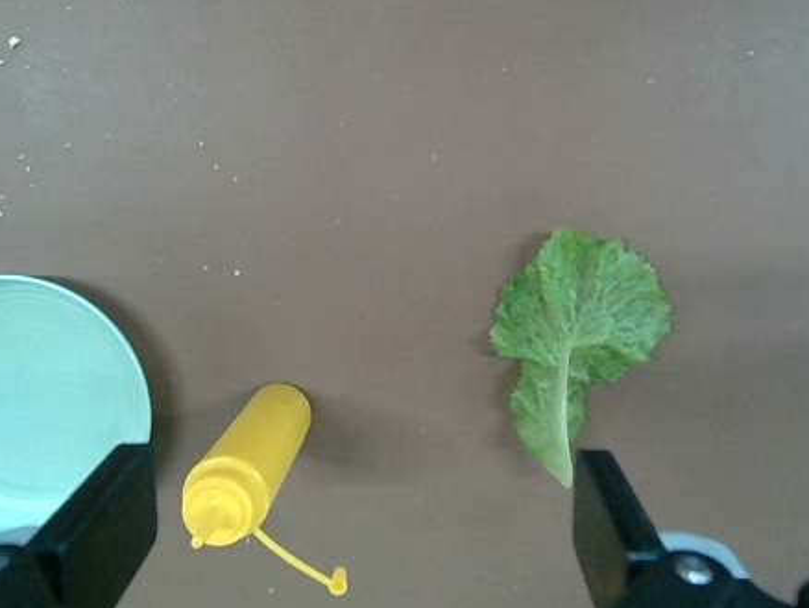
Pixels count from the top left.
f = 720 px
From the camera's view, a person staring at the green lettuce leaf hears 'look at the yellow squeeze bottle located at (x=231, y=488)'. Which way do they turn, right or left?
Left
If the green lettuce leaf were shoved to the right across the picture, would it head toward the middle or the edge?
The edge
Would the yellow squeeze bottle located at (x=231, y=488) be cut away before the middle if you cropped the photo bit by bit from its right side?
No
